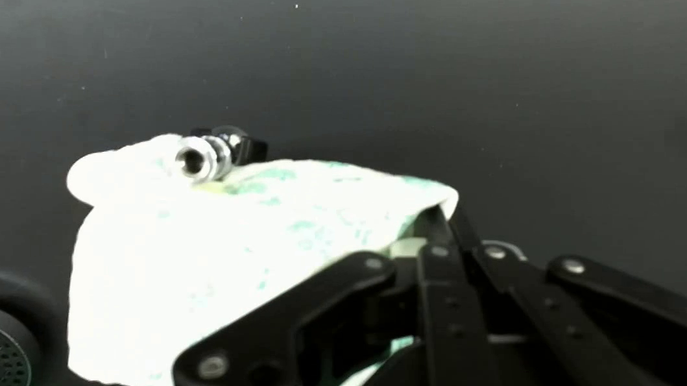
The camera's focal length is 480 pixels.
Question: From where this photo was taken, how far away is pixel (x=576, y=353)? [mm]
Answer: Roughly 83 millimetres

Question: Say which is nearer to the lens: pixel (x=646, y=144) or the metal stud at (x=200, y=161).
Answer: The metal stud at (x=200, y=161)

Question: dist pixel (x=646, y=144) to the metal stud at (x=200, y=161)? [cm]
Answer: Roughly 34.3 centimetres

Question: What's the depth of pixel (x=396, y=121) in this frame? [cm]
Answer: Roughly 33.9 centimetres

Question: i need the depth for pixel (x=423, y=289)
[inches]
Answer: Roughly 4.1 inches

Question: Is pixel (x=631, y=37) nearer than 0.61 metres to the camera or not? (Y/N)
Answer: Y

